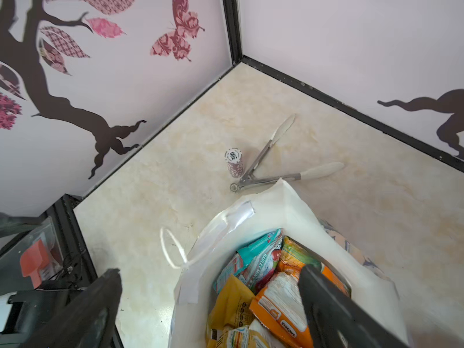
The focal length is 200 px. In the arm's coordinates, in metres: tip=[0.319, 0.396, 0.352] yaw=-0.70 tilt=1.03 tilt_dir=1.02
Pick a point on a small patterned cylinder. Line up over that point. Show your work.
Small patterned cylinder: at (233, 154)
Going straight down, the gripper lands at: (242, 285)
Gap right in the image ≈ -0.002 m
Gap up in the image ≈ 0.244 m
Image right, in the arm's axes = (cos(yaw), sin(yaw)) = (cos(-0.70), sin(-0.70)) = (0.765, -0.644)
Image up, in the arm's axes = (-sin(yaw), cos(yaw)) = (0.644, 0.765)
Move = gap right × image right + gap up × image up = -0.002 × (0.765, -0.644) + 0.244 × (0.644, 0.765) = (0.156, 0.188) m
Goal = tip + move = (0.319, 0.396) + (0.156, 0.188) = (0.475, 0.584) m
Length of the move = √(0.156² + 0.188²) = 0.244 m
Lined up already (within 0.02 m)? 0.244 ≥ 0.02, so no
